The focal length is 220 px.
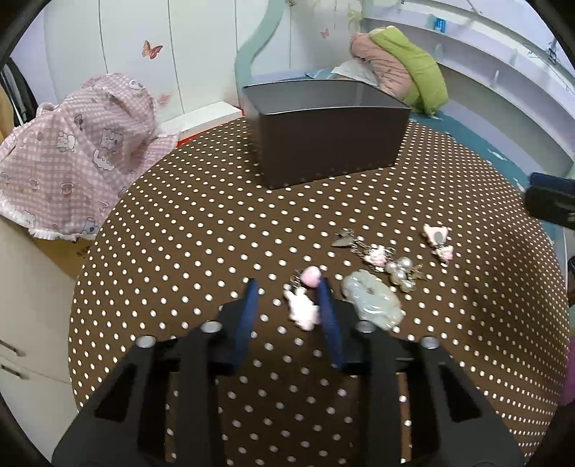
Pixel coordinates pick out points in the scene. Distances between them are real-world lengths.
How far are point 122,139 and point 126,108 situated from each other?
20.7 cm

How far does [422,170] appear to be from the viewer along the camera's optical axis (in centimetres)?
20.8

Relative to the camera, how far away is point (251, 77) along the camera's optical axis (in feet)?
3.894

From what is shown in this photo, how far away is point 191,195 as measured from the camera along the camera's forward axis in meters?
0.182

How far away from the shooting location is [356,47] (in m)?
0.987

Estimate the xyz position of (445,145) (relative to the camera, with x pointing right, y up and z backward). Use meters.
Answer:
(0.240, 0.130, -0.253)

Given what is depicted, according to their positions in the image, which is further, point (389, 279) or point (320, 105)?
point (320, 105)

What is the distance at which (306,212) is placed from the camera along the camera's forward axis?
0.549ft

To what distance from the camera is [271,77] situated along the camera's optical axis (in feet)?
4.135

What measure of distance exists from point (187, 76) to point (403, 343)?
4.830 feet

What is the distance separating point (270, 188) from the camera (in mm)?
185

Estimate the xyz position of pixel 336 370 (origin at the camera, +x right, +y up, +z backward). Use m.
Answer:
(0.026, -0.073, -0.098)

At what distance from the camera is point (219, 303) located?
0.403 feet

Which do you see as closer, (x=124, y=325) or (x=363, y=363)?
(x=363, y=363)

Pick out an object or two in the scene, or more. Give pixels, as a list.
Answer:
- low cabinet (32,316)

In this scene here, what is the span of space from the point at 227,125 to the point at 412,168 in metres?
0.240

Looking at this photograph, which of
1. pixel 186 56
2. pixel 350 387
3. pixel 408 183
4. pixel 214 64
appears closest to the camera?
pixel 350 387

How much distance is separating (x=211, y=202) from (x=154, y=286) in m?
0.083
